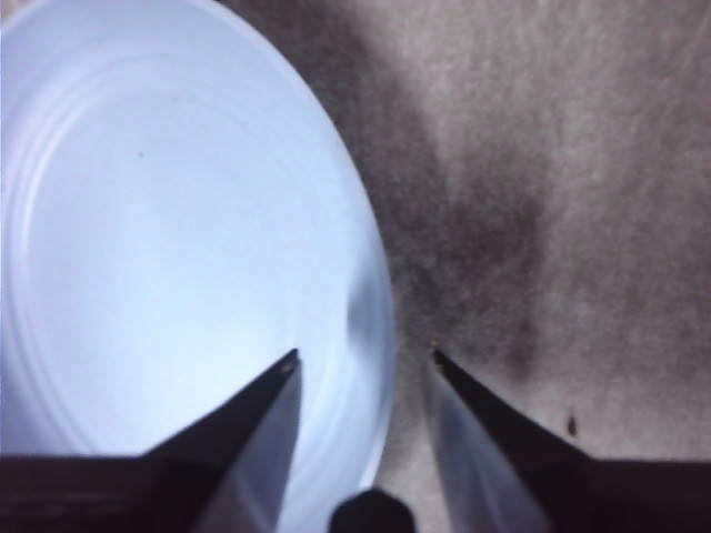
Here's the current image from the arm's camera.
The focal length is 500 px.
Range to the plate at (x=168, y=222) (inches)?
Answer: about 6.5 in
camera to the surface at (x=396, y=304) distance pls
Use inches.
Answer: about 5.7 in
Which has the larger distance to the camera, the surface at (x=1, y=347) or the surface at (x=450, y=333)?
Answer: the surface at (x=1, y=347)
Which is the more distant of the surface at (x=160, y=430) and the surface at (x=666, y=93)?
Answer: the surface at (x=160, y=430)
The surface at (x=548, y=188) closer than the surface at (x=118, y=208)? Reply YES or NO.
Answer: YES
